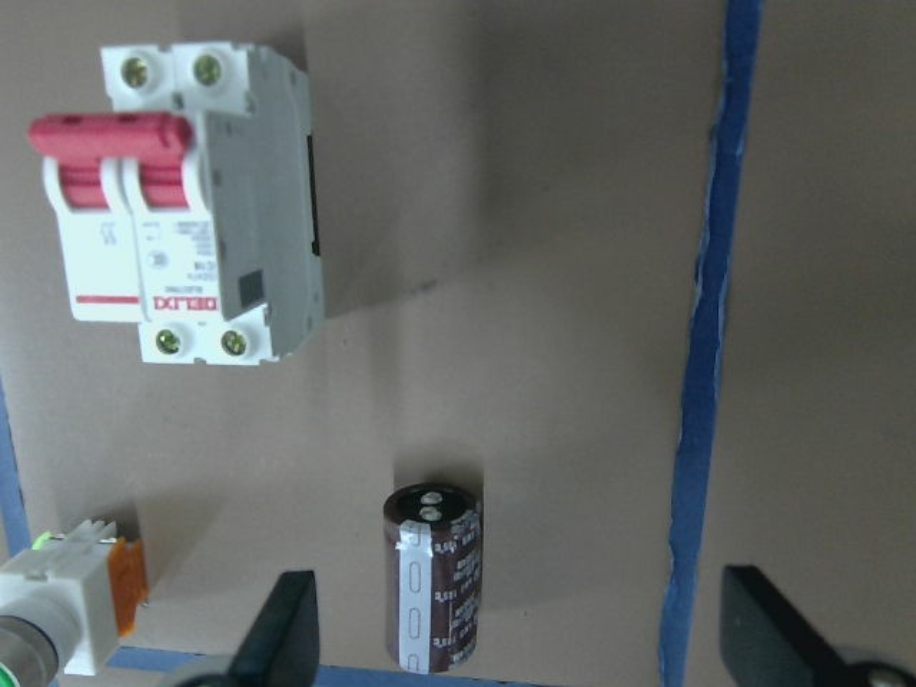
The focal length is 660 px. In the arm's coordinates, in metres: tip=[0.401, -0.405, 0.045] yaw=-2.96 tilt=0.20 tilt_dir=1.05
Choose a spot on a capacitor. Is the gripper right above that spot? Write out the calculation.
Capacitor: pixel (434, 521)
Where the gripper would land: (522, 477)
Gap right in the image ≈ -0.025 m
Gap up in the image ≈ -0.005 m
Image right, in the arm's axes = (cos(yaw), sin(yaw)) = (cos(-2.96), sin(-2.96)) = (-0.984, -0.181)
Image up, in the arm's axes = (-sin(yaw), cos(yaw)) = (0.181, -0.984)
Move = gap right × image right + gap up × image up = -0.025 × (-0.984, -0.181) + (-0.005) × (0.181, -0.984) = (0.024, 0.009) m
New position = tip + move = (0.401, -0.405) + (0.024, 0.009) = (0.425, -0.396) m
Distance to move = √(0.024² + 0.009²) = 0.026 m
Lined up (within 0.02 m)? 0.026 ≥ 0.02, so no
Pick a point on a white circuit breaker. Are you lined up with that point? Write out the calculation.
White circuit breaker: pixel (179, 192)
Where the gripper would land: (522, 477)
Gap right in the image ≈ -0.068 m
Gap up in the image ≈ 0.094 m
Image right, in the arm's axes = (cos(yaw), sin(yaw)) = (cos(-2.96), sin(-2.96)) = (-0.984, -0.181)
Image up, in the arm's axes = (-sin(yaw), cos(yaw)) = (0.181, -0.984)
Move = gap right × image right + gap up × image up = -0.068 × (-0.984, -0.181) + 0.094 × (0.181, -0.984) = (0.084, -0.080) m
New position = tip + move = (0.401, -0.405) + (0.084, -0.080) = (0.485, -0.485) m
Distance to move = √(0.084² + (-0.080)²) = 0.116 m
Lined up (within 0.02 m)? 0.116 ≥ 0.02, so no
